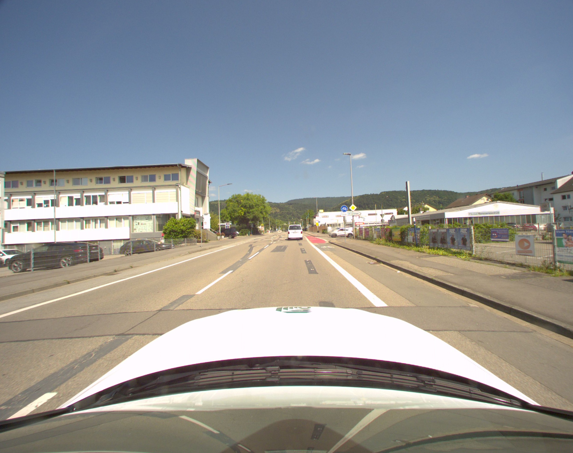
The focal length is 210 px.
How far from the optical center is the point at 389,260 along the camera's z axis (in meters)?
8.87

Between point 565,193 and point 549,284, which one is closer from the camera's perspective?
point 549,284

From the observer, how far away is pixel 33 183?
32.4 m

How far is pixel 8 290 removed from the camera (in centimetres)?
660

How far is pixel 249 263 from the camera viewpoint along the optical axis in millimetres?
9830

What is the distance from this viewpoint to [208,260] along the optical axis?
38.5 ft

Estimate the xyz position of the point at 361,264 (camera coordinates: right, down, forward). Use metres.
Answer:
(2.91, 1.60, 8.82)

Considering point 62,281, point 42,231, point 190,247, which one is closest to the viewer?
point 62,281

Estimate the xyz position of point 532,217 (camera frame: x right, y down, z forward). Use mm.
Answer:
(47103, -1402, 41684)

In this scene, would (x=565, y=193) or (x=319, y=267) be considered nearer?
(x=319, y=267)

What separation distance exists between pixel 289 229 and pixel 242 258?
14854 mm

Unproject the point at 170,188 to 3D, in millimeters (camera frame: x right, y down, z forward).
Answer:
(-17222, -5280, 30836)

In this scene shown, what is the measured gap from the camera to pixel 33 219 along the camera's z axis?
100ft

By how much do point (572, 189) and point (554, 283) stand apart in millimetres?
77339

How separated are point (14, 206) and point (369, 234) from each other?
48.5m

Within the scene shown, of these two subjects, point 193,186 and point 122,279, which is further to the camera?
point 193,186

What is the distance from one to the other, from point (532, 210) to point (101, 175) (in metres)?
76.3

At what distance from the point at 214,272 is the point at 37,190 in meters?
43.6

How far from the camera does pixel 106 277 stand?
902 cm

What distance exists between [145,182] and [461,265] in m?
38.1

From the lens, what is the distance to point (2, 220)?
71.3 feet

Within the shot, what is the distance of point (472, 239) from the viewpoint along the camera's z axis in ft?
26.7

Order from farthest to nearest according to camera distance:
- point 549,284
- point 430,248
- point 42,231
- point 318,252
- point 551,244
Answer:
point 42,231 > point 318,252 > point 430,248 > point 551,244 > point 549,284
